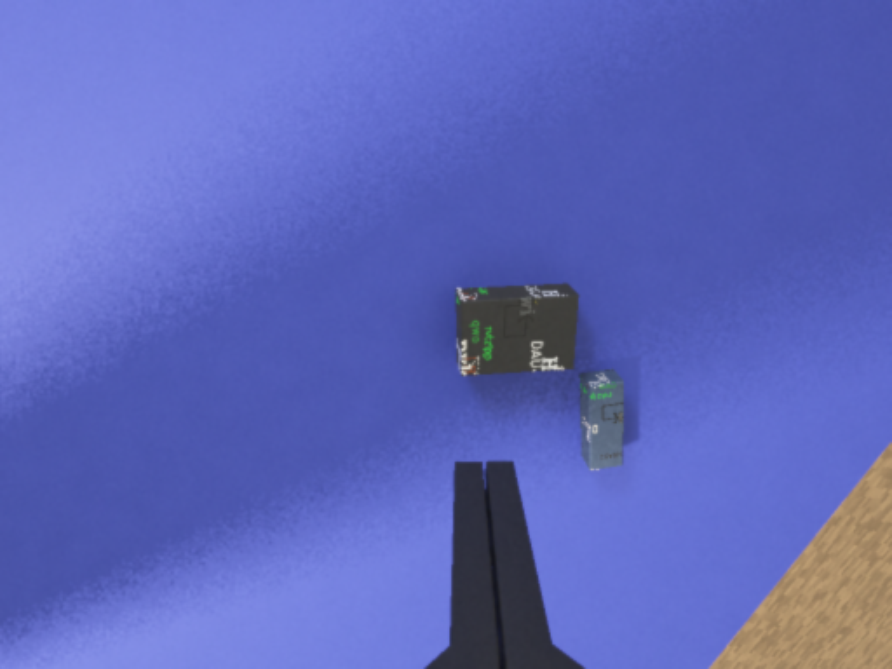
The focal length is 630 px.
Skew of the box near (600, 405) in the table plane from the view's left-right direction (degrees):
84
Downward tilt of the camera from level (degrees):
67
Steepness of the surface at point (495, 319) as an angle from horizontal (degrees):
0
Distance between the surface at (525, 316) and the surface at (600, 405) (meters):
0.067
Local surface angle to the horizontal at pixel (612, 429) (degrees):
1
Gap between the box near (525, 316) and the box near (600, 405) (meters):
0.015
